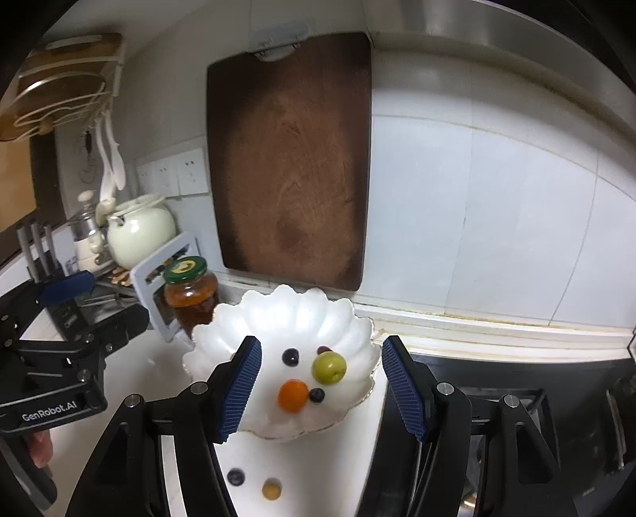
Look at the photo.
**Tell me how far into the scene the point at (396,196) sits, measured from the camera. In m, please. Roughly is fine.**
~0.33 m

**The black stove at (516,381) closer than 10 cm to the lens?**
no

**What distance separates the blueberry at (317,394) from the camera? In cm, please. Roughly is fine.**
~30 cm

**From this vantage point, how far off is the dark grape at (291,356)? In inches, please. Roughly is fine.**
~14 in

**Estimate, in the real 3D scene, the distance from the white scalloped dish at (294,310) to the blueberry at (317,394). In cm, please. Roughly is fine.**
~17 cm

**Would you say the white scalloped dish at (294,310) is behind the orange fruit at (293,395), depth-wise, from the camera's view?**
yes

